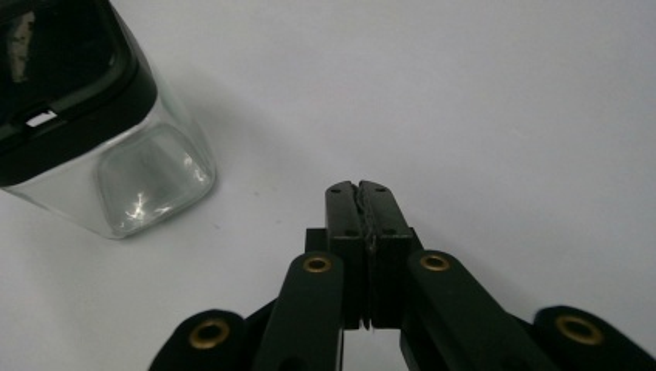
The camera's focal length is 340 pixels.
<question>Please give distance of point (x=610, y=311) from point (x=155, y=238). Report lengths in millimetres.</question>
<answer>218</answer>
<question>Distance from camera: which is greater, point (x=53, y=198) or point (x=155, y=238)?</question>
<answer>point (x=155, y=238)</answer>
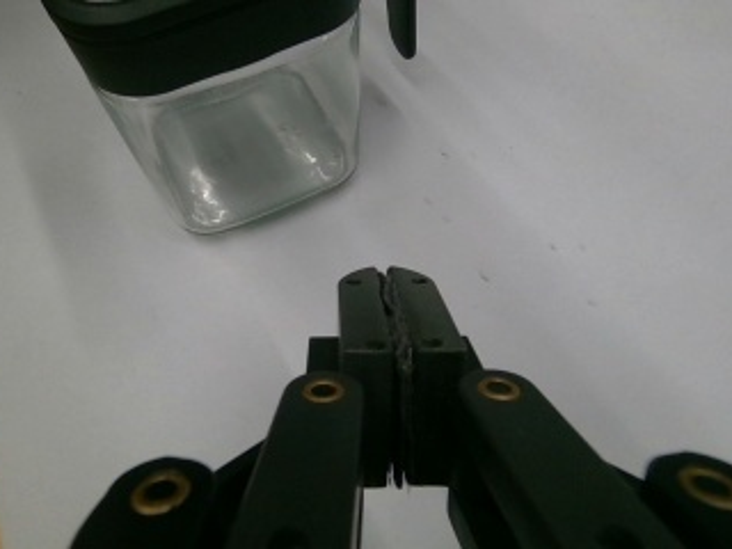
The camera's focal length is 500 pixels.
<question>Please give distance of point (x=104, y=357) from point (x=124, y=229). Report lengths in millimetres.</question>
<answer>48</answer>
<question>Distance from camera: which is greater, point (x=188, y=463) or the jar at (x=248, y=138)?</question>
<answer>jar at (x=248, y=138)</answer>
